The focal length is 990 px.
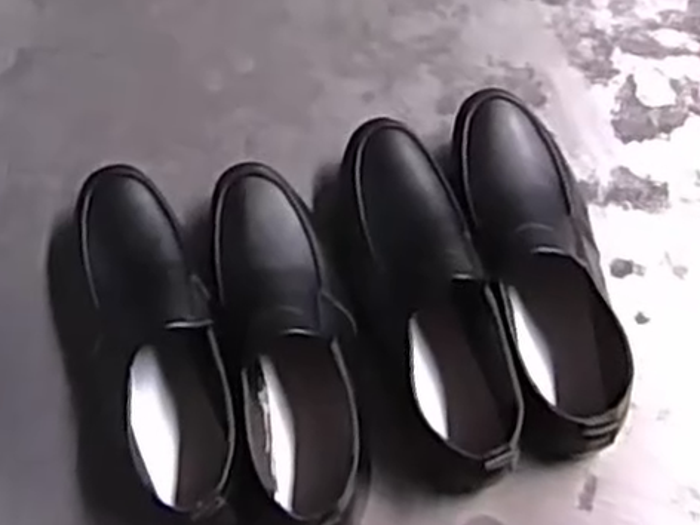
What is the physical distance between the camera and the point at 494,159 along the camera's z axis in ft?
2.583

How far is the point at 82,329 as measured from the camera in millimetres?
736

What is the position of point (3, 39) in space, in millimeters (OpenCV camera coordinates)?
(-315, -203, 890)

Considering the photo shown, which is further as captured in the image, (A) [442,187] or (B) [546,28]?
(B) [546,28]

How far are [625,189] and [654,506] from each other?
255 millimetres

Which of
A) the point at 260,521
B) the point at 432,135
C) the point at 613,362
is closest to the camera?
the point at 260,521

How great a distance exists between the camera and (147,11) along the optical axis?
2.928 ft

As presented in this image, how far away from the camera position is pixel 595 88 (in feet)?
2.829

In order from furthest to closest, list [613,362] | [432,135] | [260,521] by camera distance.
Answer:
1. [432,135]
2. [613,362]
3. [260,521]

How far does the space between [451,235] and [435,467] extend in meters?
0.170

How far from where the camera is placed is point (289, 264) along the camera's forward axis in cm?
74.6

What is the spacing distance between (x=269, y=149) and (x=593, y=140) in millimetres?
274

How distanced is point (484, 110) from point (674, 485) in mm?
321

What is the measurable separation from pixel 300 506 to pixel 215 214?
22.8 centimetres

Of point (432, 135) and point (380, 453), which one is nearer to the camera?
point (380, 453)

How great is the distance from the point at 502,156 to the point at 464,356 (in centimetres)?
16.4

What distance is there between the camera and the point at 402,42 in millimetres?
879

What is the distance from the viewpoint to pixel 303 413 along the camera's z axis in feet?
2.427

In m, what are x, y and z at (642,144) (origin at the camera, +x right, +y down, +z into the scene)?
(0.247, -0.100, 0.841)

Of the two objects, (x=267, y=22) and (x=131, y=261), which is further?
(x=267, y=22)

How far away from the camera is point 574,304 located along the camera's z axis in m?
0.763

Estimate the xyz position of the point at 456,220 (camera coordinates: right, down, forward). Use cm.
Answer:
(7.9, -3.2, 74.4)

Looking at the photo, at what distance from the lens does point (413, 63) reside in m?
0.870
